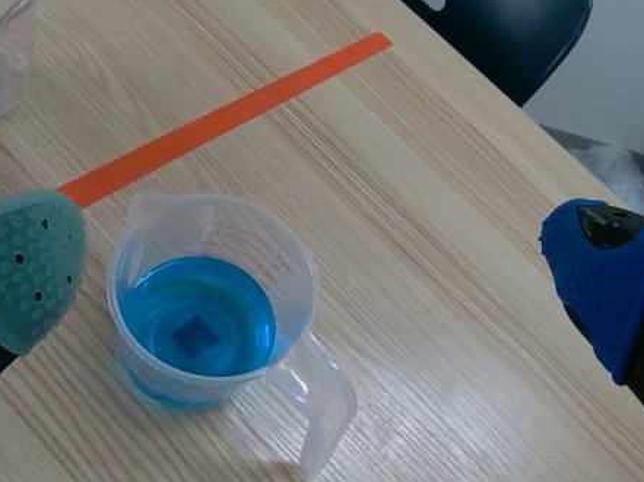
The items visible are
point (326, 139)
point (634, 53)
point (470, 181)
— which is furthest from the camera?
point (634, 53)

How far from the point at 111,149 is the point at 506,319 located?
298 millimetres

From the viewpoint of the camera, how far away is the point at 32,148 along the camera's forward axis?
36.1 centimetres

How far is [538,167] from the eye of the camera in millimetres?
509

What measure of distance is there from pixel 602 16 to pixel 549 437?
122.5 cm

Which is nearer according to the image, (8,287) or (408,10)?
(8,287)

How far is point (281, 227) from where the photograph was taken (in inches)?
11.31

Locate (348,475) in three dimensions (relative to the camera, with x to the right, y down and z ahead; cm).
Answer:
(1.5, 13.1, 32.8)

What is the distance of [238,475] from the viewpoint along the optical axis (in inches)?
12.22

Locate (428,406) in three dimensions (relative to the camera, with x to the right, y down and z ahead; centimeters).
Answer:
(6.8, 10.4, 36.3)

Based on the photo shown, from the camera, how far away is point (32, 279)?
0.10 meters

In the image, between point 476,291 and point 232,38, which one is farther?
point 232,38

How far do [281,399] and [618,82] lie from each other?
4.848 ft

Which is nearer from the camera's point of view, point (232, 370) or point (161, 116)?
point (232, 370)

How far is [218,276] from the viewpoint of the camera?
32.1cm

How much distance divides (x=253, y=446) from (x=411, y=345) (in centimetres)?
12.1

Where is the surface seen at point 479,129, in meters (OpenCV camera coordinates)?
(0.144, -0.102, 0.508)

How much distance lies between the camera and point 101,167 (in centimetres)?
36.9

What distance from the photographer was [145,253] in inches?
11.53

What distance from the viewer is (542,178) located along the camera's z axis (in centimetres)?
50.3

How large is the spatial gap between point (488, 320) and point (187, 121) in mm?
258

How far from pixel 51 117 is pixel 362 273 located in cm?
22.7

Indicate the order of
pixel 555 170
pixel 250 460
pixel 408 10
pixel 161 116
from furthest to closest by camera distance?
pixel 408 10 → pixel 555 170 → pixel 161 116 → pixel 250 460
